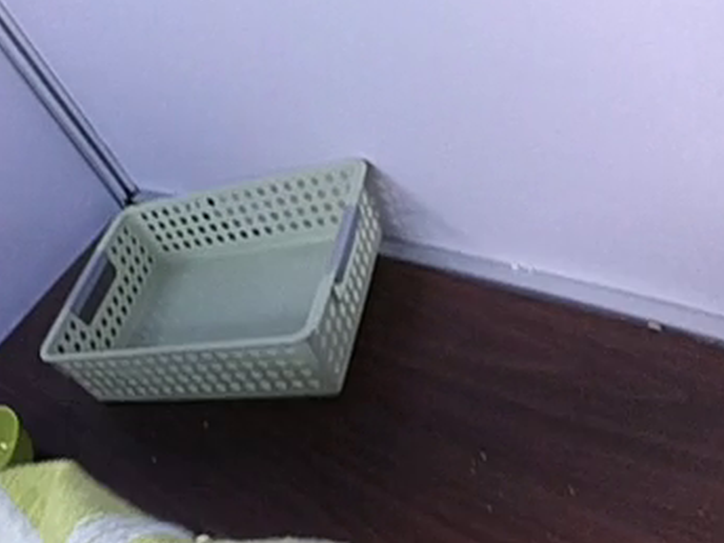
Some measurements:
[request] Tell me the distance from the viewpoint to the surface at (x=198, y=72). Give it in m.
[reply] 0.681 m
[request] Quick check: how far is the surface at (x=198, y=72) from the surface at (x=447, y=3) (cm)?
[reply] 31.8 cm
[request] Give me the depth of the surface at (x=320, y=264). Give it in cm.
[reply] 68.0 cm
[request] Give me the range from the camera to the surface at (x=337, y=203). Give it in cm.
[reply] 67.3 cm
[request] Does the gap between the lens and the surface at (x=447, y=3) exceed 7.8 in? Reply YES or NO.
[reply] YES
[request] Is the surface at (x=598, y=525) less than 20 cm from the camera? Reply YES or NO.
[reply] NO
